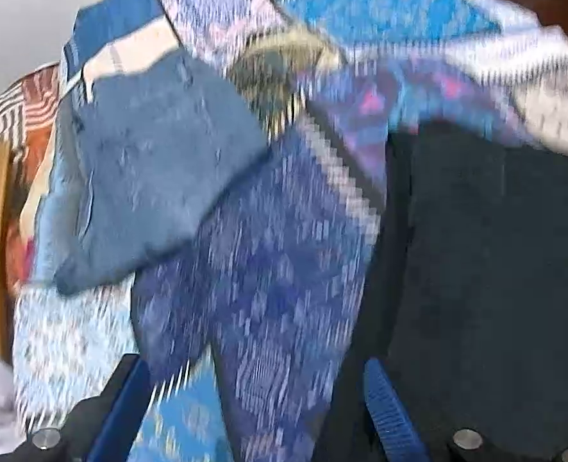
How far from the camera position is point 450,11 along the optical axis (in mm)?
463

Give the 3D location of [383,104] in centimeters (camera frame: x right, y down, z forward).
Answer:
(8.6, -10.8, 31.8)

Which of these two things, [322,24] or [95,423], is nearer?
[95,423]

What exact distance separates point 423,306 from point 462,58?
0.36 m

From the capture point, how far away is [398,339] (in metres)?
0.17

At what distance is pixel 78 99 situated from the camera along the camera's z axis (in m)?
0.53

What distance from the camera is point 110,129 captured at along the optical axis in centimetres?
44.9

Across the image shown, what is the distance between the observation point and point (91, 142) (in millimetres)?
453

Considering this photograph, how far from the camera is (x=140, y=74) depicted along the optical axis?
1.605ft

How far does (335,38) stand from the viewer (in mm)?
421

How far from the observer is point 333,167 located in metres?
0.27

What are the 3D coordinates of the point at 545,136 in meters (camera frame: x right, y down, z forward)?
(0.249, -0.094, 0.309)

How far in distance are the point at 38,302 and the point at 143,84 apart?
31.3cm

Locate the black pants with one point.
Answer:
(565,308)

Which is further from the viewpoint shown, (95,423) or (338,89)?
(338,89)

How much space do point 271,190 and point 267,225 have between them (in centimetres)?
3.1

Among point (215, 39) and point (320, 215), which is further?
point (215, 39)

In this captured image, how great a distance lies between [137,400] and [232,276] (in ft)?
0.52
